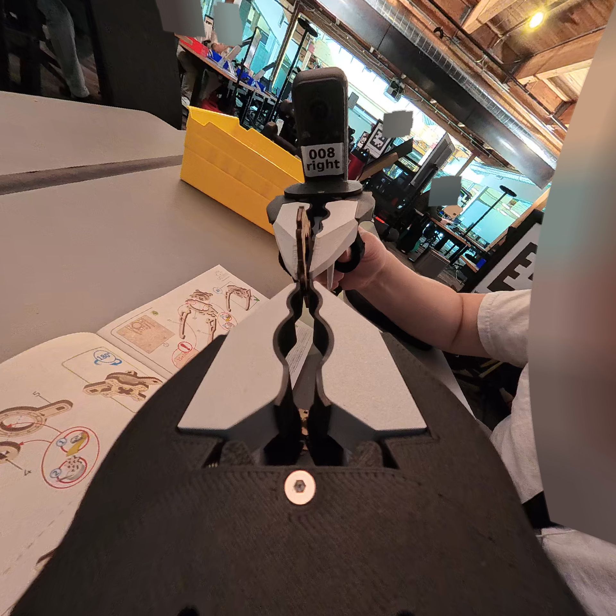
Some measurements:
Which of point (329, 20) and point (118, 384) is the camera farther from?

Point (329, 20)

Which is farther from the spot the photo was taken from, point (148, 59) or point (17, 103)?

Point (148, 59)

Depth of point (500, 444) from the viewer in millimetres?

Approximately 341 mm

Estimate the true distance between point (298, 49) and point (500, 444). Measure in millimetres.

Approximately 6604 mm

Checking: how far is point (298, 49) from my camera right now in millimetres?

Approximately 4733 mm

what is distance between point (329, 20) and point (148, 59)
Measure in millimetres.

Approximately 6274 mm

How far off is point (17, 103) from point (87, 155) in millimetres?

Approximately 117 mm

